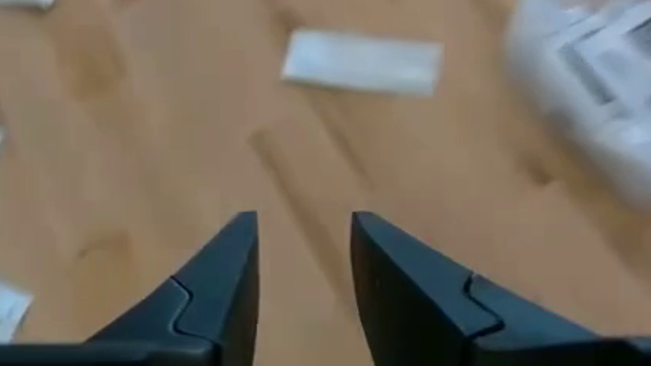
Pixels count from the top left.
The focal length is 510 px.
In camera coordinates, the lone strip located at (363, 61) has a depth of 0.307 m.
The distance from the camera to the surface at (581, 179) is 0.289 m.
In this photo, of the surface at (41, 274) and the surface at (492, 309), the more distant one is the surface at (41, 274).
